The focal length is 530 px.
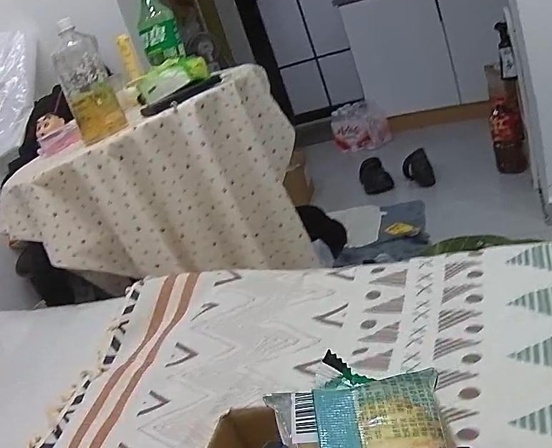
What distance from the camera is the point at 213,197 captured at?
916 millimetres

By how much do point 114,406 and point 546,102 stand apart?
1.325 metres

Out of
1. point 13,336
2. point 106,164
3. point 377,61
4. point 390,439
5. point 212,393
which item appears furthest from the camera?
point 377,61

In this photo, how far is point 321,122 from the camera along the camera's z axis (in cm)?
333.9

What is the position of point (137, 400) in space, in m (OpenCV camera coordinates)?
(-0.174, 0.205, 0.609)

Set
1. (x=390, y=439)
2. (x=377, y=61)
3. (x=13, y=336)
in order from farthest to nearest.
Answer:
(x=377, y=61), (x=13, y=336), (x=390, y=439)

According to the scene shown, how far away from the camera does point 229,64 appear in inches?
130.87

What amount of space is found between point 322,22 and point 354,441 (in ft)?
10.836

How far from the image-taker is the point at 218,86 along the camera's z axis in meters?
0.930

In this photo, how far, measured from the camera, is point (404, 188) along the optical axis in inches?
80.93

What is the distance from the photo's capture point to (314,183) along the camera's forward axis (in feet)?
8.048

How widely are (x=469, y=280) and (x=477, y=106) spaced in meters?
2.231

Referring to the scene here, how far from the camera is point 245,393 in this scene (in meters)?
0.540

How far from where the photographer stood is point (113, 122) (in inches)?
34.99

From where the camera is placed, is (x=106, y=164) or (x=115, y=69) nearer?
(x=106, y=164)

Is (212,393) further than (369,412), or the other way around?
(212,393)

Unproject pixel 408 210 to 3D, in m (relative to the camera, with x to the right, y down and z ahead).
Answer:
(0.465, -0.053, 1.859)

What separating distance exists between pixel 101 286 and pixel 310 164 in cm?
155.0

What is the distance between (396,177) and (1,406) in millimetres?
1806

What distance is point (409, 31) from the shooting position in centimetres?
251.8

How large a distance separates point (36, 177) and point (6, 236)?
916mm

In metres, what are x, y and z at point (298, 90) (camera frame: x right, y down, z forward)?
(0.123, -0.874, 3.425)
